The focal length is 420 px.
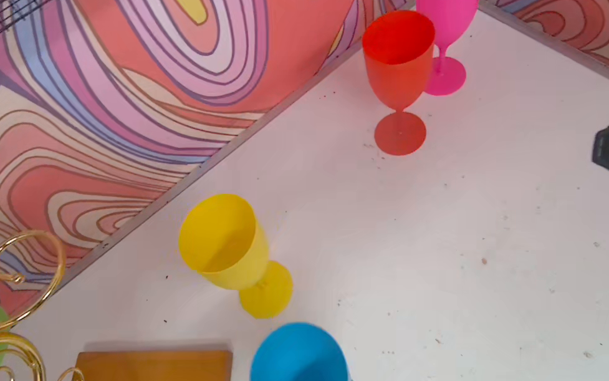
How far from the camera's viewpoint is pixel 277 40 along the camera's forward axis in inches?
26.51

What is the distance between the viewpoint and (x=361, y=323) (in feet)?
1.664

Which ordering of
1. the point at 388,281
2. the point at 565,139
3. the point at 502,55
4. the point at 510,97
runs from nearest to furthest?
the point at 388,281 < the point at 565,139 < the point at 510,97 < the point at 502,55

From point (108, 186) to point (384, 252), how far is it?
0.419 m

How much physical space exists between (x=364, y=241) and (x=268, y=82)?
0.306 metres

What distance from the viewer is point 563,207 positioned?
0.526 m

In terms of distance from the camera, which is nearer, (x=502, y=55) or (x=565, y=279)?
(x=565, y=279)

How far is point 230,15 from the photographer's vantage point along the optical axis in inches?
23.81

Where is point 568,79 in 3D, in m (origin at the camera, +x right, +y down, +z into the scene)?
(0.379, -0.147, 0.618)

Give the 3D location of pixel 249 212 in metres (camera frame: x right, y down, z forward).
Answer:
(-0.057, 0.023, 0.434)

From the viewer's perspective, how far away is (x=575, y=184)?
1.762 ft

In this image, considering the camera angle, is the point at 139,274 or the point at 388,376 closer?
the point at 388,376

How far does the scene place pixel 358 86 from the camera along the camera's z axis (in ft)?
2.301

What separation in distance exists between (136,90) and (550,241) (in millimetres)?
564

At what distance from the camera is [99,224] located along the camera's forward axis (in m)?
0.658

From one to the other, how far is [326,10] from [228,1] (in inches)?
7.12

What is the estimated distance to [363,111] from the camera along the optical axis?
2.208 feet

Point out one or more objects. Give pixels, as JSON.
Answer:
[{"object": "blue glass", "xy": [300, 378]}, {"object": "yellow glass", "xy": [225, 242]}]
